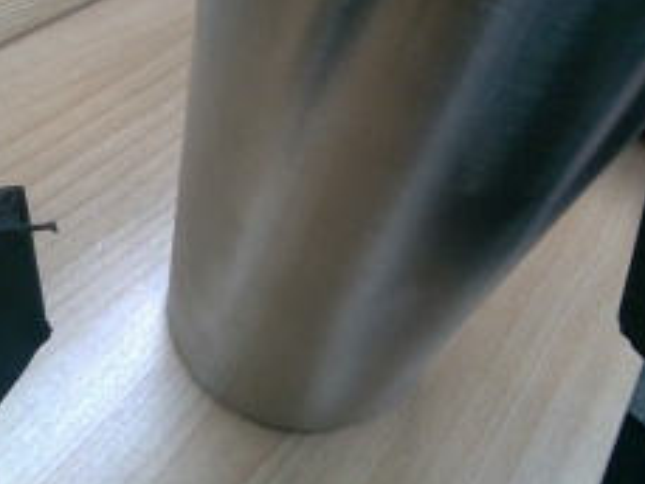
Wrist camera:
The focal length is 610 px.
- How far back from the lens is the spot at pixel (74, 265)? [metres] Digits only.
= 0.197
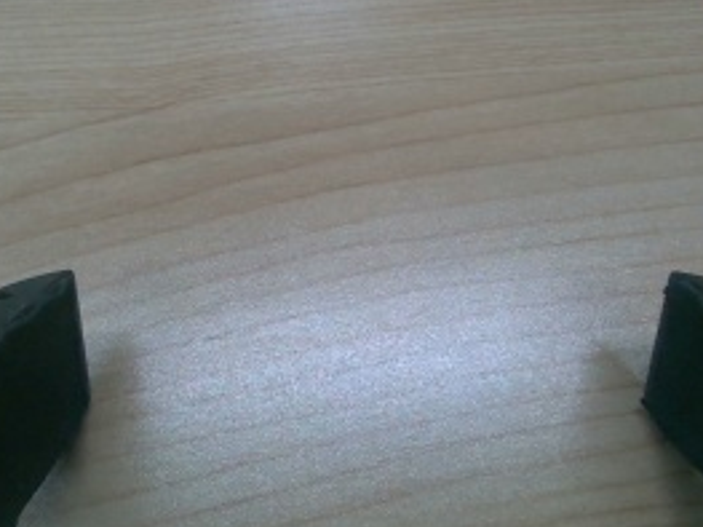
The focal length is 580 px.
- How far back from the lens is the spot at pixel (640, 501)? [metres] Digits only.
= 0.090
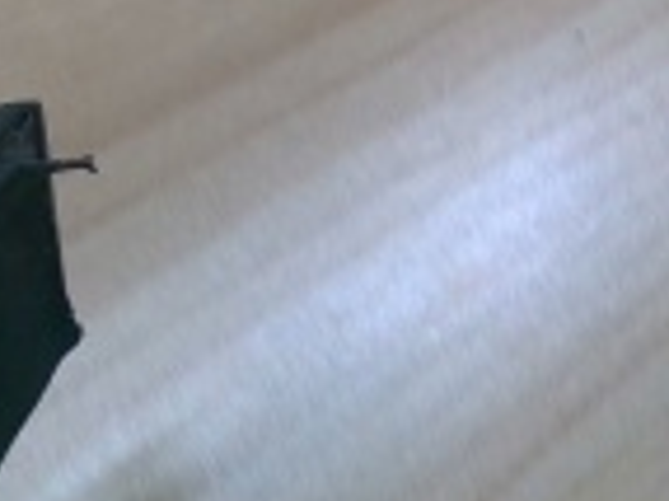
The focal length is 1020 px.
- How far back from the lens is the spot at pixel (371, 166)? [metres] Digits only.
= 0.157
